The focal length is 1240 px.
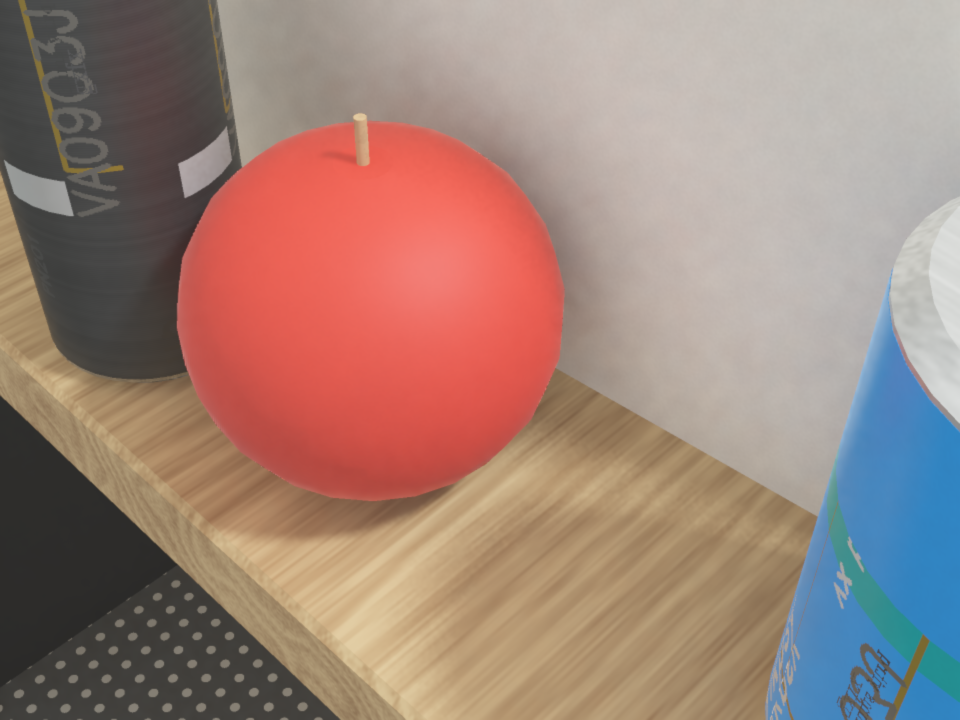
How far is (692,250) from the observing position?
25.7 cm

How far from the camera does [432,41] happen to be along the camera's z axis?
0.903 feet

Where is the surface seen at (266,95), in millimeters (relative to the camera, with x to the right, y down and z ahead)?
(-57, -70, 329)

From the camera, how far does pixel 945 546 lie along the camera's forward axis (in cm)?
15.7

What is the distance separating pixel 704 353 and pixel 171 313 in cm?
12.2

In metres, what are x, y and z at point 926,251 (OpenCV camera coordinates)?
(0.060, -0.015, 0.166)

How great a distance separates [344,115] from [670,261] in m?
0.098

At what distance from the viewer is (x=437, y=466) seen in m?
0.246

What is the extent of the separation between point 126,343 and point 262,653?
71.0cm

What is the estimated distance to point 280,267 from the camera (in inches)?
9.02

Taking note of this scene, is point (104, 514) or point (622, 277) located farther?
point (104, 514)

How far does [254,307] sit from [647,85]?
0.087 m

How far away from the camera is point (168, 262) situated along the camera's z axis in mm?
277

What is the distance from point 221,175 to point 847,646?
168 mm

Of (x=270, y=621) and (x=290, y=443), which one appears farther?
(x=270, y=621)

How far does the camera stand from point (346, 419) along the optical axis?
0.761ft

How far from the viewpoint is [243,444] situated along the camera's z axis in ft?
0.821

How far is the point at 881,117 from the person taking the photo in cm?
21.1

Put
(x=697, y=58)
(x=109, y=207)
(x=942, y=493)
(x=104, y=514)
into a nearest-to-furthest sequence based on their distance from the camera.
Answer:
(x=942, y=493) → (x=697, y=58) → (x=109, y=207) → (x=104, y=514)

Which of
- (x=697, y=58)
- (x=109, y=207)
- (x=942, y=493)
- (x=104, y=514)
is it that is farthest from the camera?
(x=104, y=514)

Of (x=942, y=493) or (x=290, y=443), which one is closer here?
(x=942, y=493)

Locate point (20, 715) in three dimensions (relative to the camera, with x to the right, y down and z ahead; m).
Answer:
(-0.340, 0.263, 0.916)

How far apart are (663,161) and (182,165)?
10.2cm
